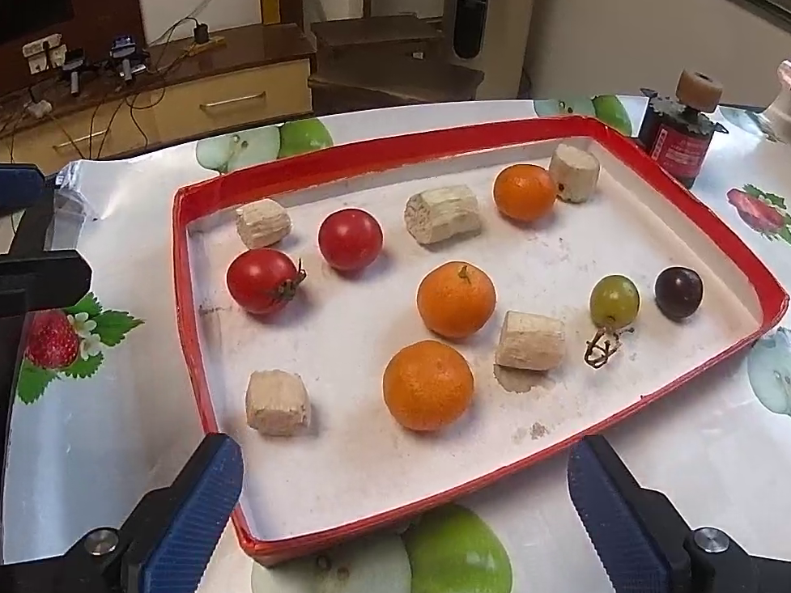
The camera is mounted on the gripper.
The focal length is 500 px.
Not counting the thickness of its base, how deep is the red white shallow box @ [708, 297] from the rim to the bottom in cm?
2.8 cm
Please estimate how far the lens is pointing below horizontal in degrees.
48°
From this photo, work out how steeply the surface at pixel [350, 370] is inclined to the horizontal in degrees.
2°
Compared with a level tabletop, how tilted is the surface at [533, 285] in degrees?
0°
